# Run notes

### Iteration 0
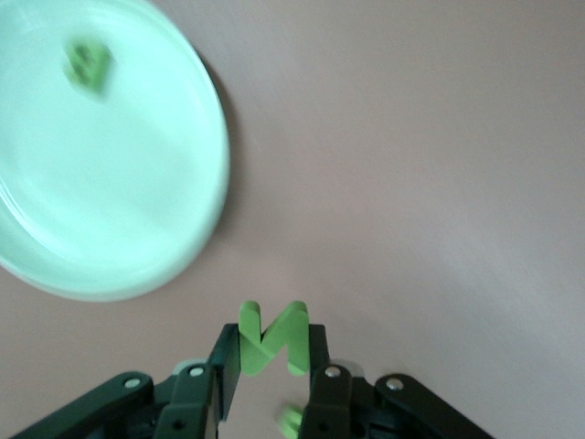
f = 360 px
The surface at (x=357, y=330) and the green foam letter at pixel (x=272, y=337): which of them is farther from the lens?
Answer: The surface at (x=357, y=330).
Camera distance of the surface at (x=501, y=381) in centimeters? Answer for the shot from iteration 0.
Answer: 26.4 cm.

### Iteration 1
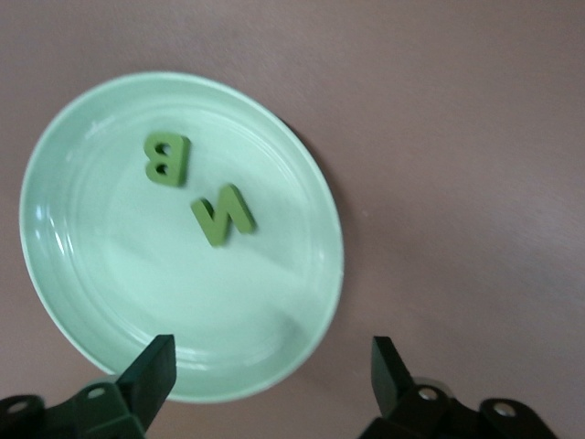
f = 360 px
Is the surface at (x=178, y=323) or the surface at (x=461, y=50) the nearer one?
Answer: The surface at (x=461, y=50).
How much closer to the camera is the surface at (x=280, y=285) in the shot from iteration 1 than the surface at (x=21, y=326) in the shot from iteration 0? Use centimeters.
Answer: 5.5 cm.
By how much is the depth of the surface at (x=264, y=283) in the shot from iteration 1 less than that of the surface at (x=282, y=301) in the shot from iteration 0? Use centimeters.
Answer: 3.6 cm.

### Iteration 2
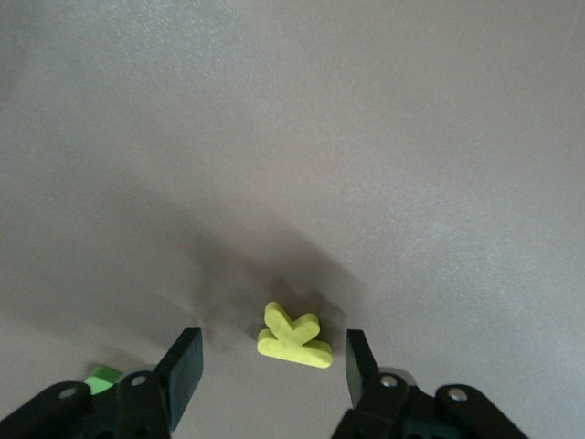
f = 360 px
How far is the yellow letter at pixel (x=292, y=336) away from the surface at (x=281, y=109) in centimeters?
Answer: 9.4 cm.
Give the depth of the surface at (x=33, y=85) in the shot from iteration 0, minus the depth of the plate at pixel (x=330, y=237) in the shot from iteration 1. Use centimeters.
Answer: 4.8 cm.
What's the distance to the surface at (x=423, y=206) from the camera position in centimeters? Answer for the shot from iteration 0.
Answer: 24.4 cm.
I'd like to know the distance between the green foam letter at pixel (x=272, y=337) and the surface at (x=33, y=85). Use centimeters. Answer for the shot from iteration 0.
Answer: 24.1 cm.
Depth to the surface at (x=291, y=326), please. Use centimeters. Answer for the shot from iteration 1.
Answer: 22.1 cm.
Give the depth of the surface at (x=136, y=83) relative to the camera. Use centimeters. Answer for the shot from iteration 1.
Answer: 18.9 cm.
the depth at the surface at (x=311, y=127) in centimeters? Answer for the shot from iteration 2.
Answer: 14.0 cm.
